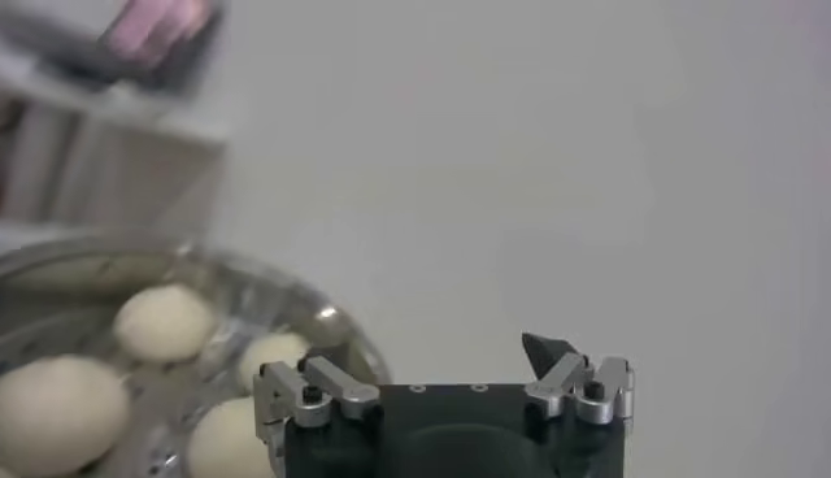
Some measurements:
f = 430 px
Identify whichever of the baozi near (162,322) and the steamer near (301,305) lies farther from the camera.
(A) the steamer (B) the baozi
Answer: A
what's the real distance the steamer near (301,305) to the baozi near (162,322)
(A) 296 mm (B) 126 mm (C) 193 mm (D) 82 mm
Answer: B
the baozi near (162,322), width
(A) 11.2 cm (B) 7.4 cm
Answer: B
